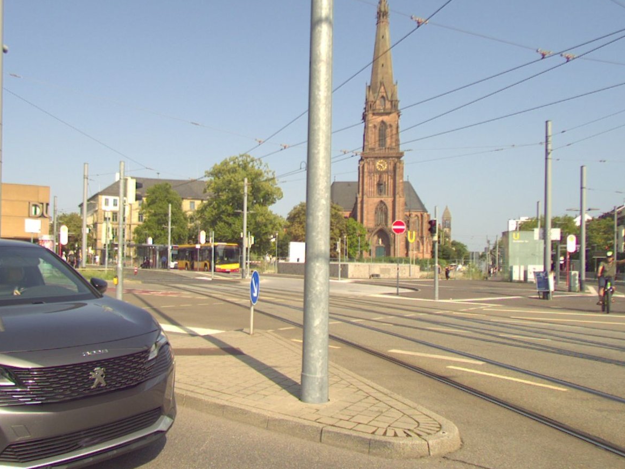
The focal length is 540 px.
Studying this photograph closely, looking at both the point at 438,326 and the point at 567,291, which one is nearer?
the point at 438,326

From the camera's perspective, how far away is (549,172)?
2571cm

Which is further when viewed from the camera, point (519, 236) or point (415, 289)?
point (519, 236)

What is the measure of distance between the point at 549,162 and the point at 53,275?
24945mm

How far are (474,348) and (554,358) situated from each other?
3.82 ft

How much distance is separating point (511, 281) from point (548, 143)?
23.9 meters

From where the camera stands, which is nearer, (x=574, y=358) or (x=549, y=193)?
(x=574, y=358)

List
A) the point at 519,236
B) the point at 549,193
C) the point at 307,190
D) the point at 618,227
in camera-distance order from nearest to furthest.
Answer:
the point at 307,190
the point at 549,193
the point at 618,227
the point at 519,236

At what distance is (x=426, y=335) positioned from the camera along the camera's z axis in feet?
37.3

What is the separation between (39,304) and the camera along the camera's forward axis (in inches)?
147

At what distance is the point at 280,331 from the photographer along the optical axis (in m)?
11.1

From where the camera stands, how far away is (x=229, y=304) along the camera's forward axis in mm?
17795

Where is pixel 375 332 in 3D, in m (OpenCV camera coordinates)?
(1.25, 1.98, 11.37)

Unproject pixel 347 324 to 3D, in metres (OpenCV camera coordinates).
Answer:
(0.77, 2.05, 12.74)

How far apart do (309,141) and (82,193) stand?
31069mm

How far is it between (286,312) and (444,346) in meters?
6.41

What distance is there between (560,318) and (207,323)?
10058mm

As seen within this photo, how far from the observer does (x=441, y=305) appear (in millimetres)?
19805

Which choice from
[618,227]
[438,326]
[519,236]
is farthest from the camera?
[519,236]

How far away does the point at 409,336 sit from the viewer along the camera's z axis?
1100 centimetres

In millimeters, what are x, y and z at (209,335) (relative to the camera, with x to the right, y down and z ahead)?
(-1973, 1877, 10088)

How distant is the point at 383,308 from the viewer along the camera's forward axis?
1831 centimetres

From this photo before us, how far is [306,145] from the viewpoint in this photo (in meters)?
4.97
